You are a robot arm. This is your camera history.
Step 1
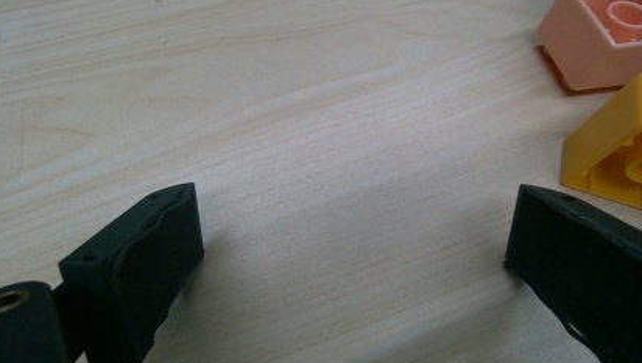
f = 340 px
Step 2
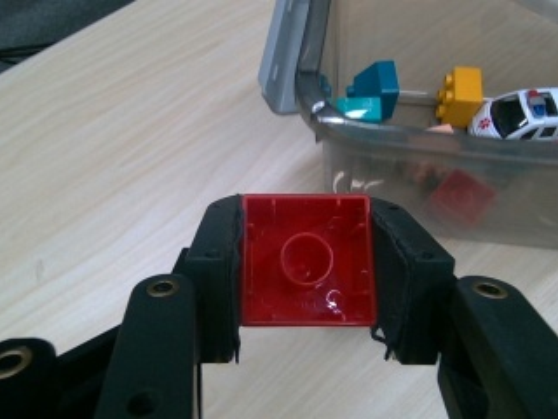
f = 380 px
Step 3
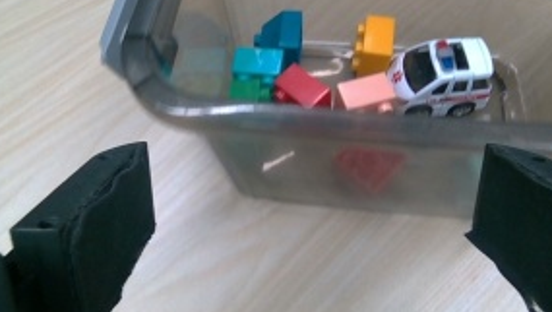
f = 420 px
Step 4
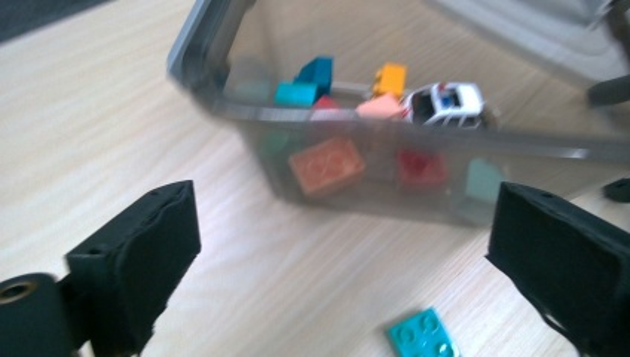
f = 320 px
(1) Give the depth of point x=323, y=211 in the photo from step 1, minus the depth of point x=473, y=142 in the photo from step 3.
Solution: -3.1 cm
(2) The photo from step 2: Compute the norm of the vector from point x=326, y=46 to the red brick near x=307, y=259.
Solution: 14.7 cm
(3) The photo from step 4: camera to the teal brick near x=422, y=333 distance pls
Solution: 19.2 cm
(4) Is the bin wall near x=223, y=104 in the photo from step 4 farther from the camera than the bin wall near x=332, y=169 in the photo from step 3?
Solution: No
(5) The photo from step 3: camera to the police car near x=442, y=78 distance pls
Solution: 24.9 cm
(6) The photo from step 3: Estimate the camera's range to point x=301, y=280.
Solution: 24.3 cm
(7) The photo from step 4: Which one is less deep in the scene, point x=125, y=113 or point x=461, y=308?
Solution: Point x=461, y=308
